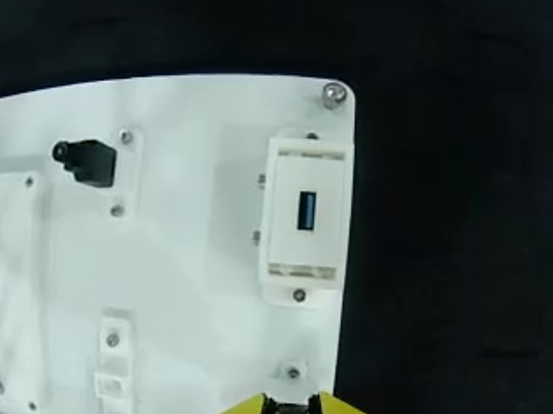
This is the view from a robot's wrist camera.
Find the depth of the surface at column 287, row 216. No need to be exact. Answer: 12 cm
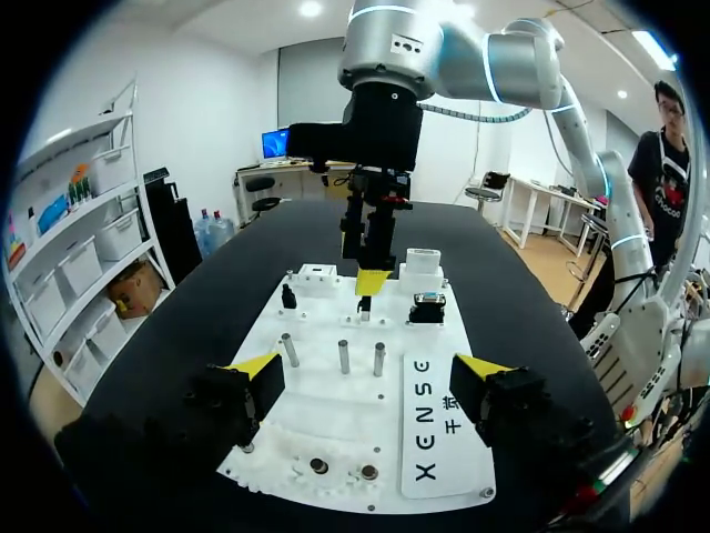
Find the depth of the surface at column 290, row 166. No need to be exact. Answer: 233 cm
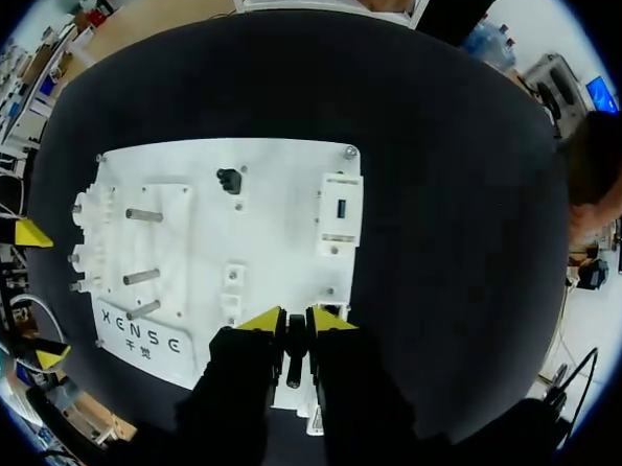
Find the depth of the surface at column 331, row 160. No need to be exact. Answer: 17 cm
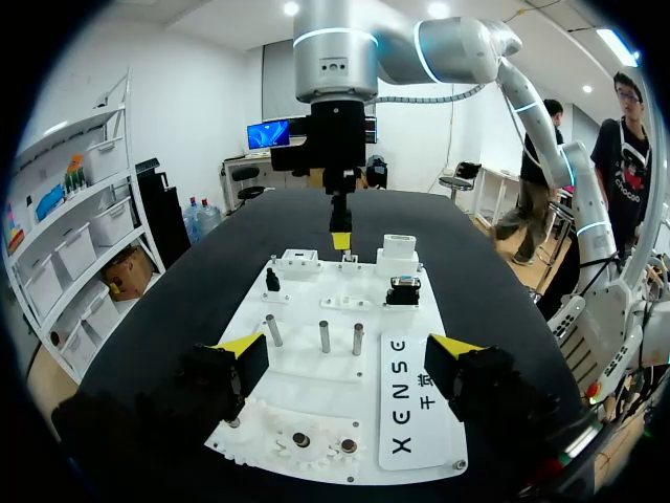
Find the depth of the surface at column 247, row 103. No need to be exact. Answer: 238 cm
